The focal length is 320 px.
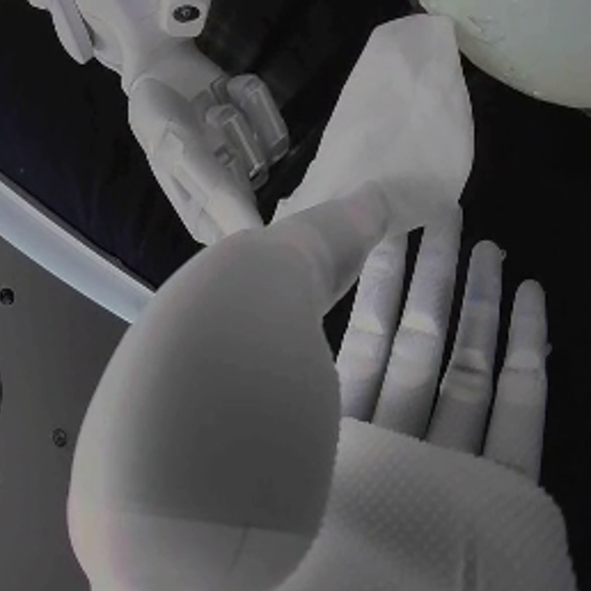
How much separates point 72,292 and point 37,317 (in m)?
0.218

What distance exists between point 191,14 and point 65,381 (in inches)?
58.80

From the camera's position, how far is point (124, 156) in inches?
45.39

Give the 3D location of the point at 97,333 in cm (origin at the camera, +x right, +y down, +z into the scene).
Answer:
(-100.1, 16.2, 138.7)

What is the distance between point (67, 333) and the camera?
4.125 ft

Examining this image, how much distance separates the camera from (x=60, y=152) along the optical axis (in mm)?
1109

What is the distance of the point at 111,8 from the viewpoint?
0.133m

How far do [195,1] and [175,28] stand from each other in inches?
0.79

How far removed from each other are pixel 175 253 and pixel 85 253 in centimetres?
51.8

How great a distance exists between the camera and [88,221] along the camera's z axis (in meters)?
1.409

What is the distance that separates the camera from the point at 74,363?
124.0 centimetres

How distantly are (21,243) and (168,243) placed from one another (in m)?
0.778

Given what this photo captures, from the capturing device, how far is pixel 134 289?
1.654 m

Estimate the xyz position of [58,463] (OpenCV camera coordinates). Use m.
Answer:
(-0.996, 0.581, 1.021)

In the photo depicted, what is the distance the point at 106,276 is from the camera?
1539 millimetres

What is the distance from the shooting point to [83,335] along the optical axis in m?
1.323

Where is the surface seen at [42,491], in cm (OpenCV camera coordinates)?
(-102.4, 65.1, 92.7)

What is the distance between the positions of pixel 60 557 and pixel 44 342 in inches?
29.78
